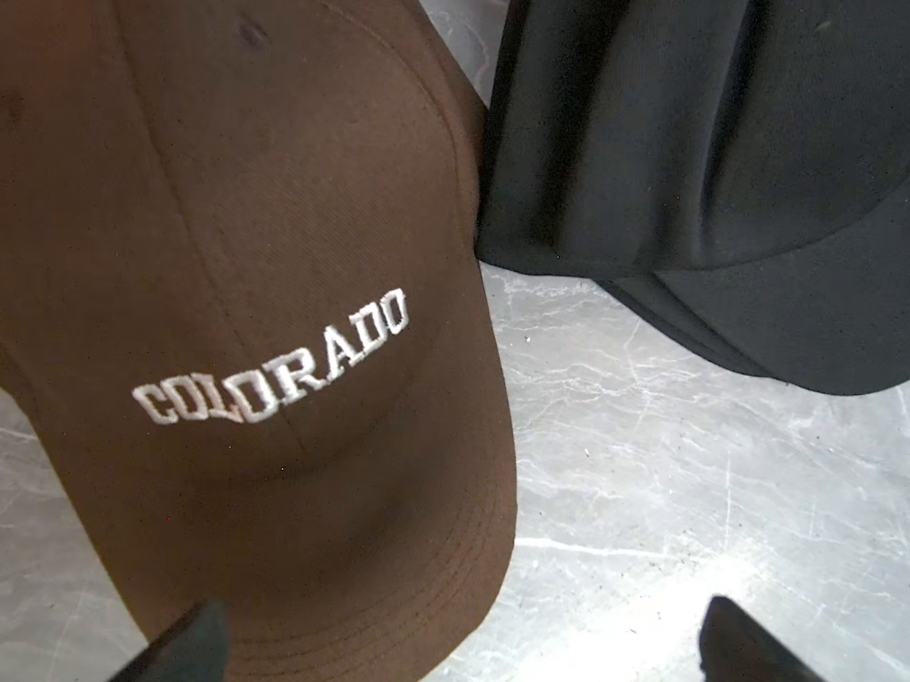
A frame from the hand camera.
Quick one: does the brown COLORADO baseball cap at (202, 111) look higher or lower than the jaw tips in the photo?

higher

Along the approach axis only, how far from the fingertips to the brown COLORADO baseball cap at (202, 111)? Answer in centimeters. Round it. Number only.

4

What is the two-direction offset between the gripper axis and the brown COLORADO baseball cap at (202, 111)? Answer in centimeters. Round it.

5 to the left / 8 up

